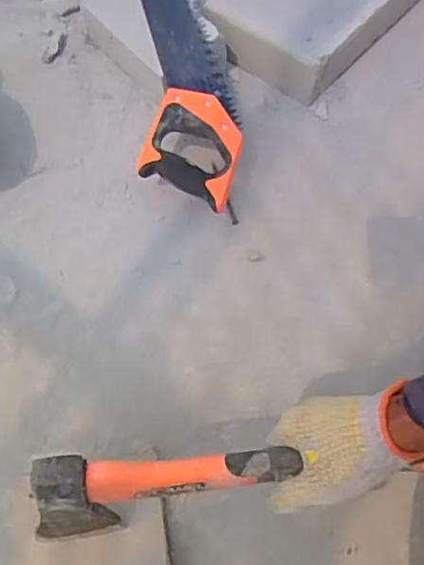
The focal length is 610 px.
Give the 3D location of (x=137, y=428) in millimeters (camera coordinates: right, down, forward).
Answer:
(-77, 146, 637)

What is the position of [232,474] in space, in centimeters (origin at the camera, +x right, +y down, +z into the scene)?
(1.5, 15.0, 50.5)

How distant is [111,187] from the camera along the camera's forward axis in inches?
30.44

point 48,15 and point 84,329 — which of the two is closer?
point 84,329

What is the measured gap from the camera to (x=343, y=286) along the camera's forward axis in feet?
2.333

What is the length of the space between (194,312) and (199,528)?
21.8 centimetres

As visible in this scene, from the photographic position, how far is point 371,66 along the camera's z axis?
84.6 centimetres

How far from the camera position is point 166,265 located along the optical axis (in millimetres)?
726

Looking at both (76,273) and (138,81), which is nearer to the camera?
(76,273)

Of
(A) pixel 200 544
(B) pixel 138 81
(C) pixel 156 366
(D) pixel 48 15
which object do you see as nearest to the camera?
(A) pixel 200 544

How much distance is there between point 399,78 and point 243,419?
523 millimetres

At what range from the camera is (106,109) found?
32.81 inches

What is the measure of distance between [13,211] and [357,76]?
50.0cm

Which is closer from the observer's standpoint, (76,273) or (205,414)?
(205,414)

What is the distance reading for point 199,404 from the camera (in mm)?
657

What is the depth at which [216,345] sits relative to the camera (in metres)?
0.682

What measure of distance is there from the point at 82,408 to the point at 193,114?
35.9cm

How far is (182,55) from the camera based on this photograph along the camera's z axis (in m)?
0.776

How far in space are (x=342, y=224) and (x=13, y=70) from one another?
539mm

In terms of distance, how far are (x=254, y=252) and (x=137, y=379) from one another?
0.658 ft

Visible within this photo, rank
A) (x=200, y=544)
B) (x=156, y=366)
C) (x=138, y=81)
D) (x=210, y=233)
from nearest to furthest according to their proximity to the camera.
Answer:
1. (x=200, y=544)
2. (x=156, y=366)
3. (x=210, y=233)
4. (x=138, y=81)

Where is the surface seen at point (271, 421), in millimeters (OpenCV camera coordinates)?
(60, 139, 647)
